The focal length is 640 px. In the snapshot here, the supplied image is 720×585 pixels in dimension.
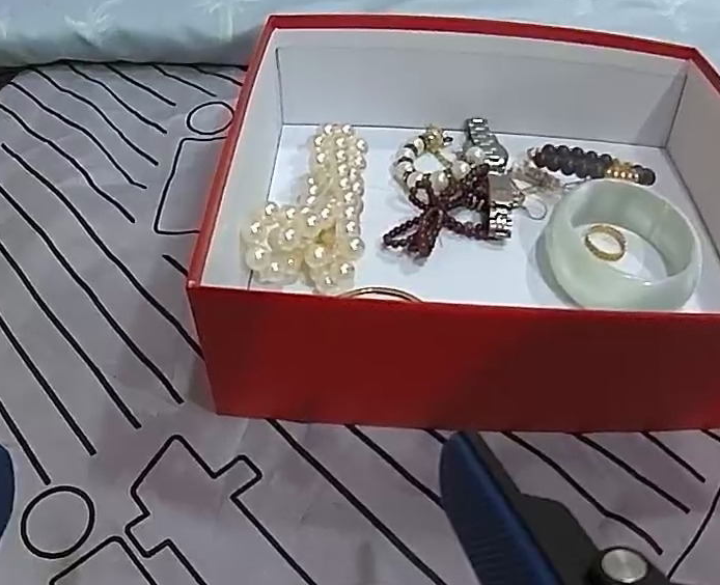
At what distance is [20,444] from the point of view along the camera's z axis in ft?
0.639

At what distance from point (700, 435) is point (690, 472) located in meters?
0.017

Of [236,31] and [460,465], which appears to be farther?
[236,31]

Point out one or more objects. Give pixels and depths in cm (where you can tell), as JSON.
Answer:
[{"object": "dark bead bow", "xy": [441, 223], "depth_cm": 27.4}, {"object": "red box", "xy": [524, 368], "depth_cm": 18.3}, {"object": "gold hoop", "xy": [379, 294]}, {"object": "pale green bangle", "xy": [622, 246]}, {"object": "pearl strand", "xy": [311, 223]}]

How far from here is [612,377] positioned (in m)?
0.186

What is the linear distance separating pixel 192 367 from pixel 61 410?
50mm

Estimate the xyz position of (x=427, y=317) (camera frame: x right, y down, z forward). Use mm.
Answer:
(18, 7, 166)

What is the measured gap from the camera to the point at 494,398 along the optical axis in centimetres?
19.6

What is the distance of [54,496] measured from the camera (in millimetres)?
185

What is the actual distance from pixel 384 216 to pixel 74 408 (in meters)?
0.153

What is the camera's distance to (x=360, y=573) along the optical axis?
7.11 inches

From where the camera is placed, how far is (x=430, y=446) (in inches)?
8.25

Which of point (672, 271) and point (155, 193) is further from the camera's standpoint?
point (155, 193)

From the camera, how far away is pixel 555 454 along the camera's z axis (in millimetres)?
208

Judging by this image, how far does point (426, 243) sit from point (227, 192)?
0.311ft

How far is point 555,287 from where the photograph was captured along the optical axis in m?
0.258

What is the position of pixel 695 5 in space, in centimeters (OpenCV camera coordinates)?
(26.6, -20.5, 40.0)

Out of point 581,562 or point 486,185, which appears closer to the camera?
point 581,562
